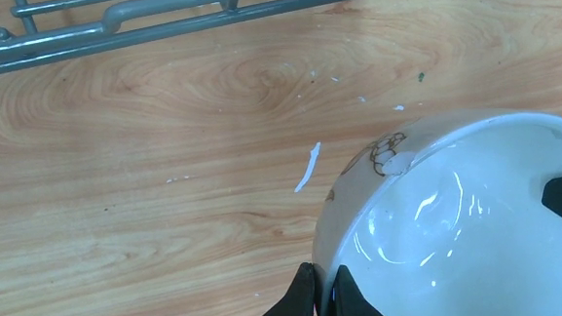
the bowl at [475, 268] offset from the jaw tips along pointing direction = 2.2 cm
